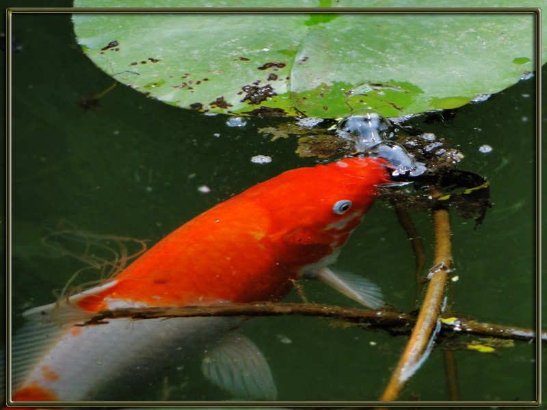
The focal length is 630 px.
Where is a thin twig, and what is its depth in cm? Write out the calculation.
Location: (313, 309)
Edge pixels: (81, 323), (545, 333)
Apparent size = √((545 − 81)² + (333 − 323)²) = 464 px
Real size ≈ 38.2 cm
Distance = focal length × real size / apparent size = 630 × 38.2 / 464 = 51.9 cm
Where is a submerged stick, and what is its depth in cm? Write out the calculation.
Location: (426, 309)
Edge pixels: (394, 400), (448, 211)
Apparent size = √((448 − 394)² + (400 − 211)²) = 197 px
Real size ≈ 15.8 cm
Distance = focal length × real size / apparent size = 630 × 15.8 / 197 = 50.5 cm
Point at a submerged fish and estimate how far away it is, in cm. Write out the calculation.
Location: (202, 277)
Edge pixels: (11, 398), (388, 179)
Apparent size = √((388 − 11)² + (398 − 179)²) = 436 px
Real size ≈ 36.4 cm
Distance = focal length × real size / apparent size = 630 × 36.4 / 436 = 52.6 cm
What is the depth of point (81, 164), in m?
0.637
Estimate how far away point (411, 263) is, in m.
0.576
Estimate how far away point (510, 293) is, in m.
0.556
